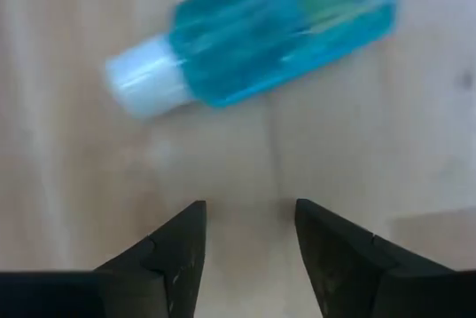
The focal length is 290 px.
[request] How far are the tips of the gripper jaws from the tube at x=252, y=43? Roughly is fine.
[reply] About 6 centimetres.
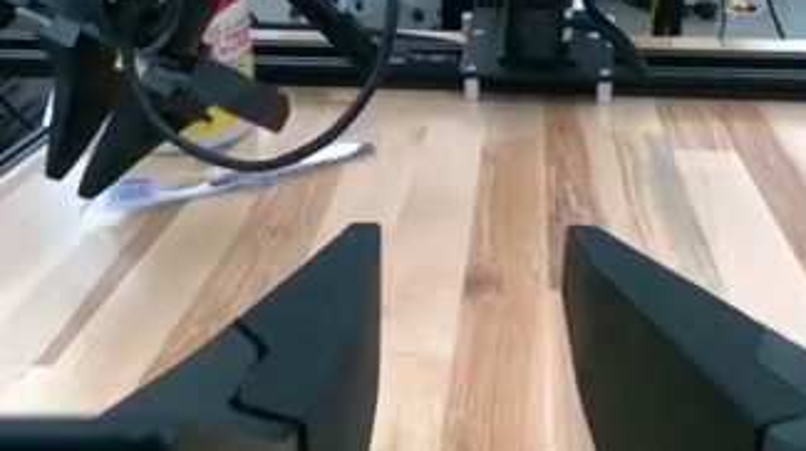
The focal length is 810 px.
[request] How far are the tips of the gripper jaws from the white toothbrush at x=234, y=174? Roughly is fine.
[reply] About 44 centimetres.
